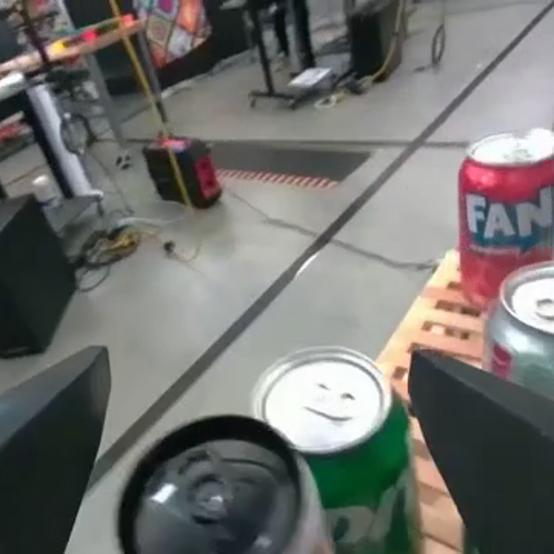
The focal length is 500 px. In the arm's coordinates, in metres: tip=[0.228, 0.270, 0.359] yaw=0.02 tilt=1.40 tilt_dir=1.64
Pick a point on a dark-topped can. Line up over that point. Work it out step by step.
Dark-topped can: pixel (214, 491)
Spot straight below the gripper: (304, 492)
Offset right in the image ≈ -0.024 m
Offset up in the image ≈ 0.002 m
Image right, in the arm's axes = (cos(yaw), sin(yaw)) = (cos(0.02), sin(0.02)) = (1.000, 0.020)
Image up, in the arm's axes = (-sin(yaw), cos(yaw)) = (-0.020, 1.000)
Move = offset right * image right + offset up * image up = -0.024 * (1.000, 0.020) + 0.002 * (-0.020, 1.000) = (-0.024, 0.002) m
Target = tip + move = (0.228, 0.270) + (-0.024, 0.002) = (0.204, 0.272) m
Distance to move = sqrt((-0.024)^2 + 0.002^2) = 0.024 m
Lined up to begin with (within 0.02 m)? 0.024 >= 0.02, so no
